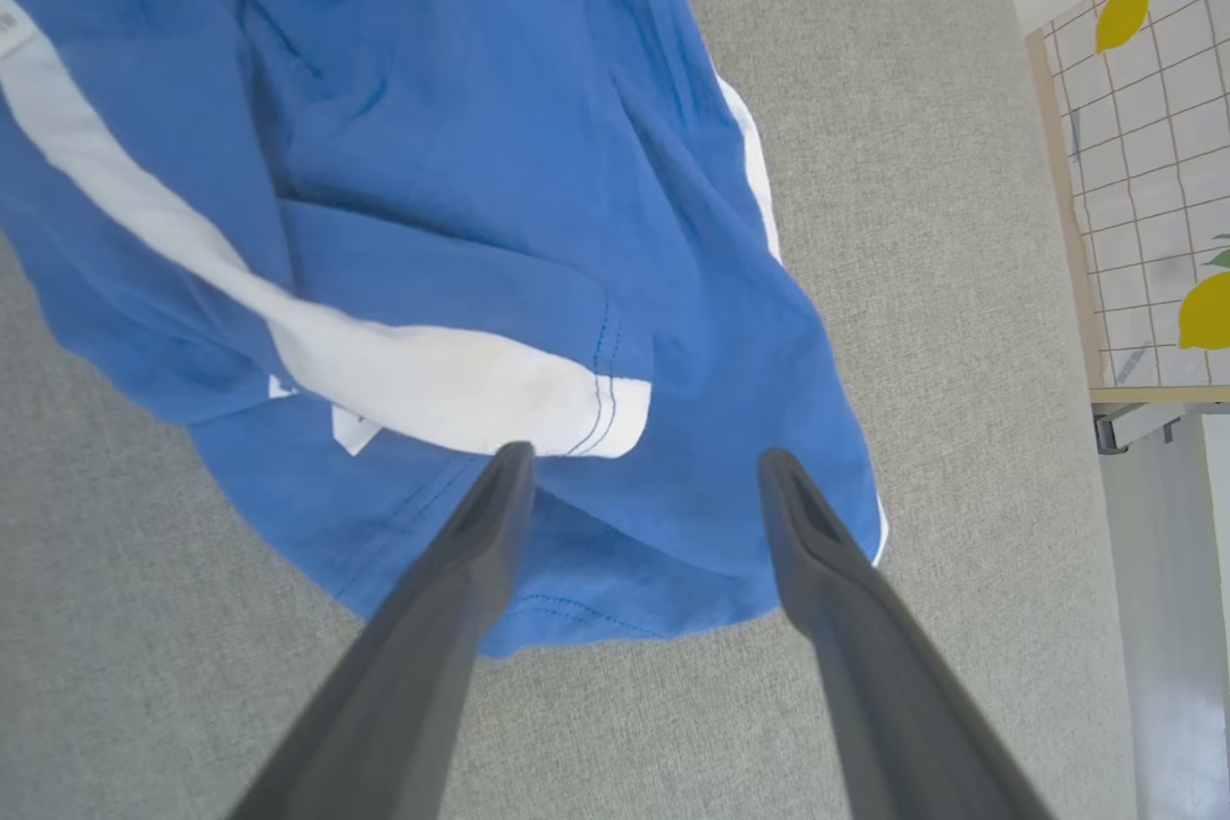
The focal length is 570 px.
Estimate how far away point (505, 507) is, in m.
0.09
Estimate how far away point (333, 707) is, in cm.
6.1
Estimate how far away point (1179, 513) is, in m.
0.80
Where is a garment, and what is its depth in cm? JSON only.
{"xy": [387, 223], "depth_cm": 13.0}
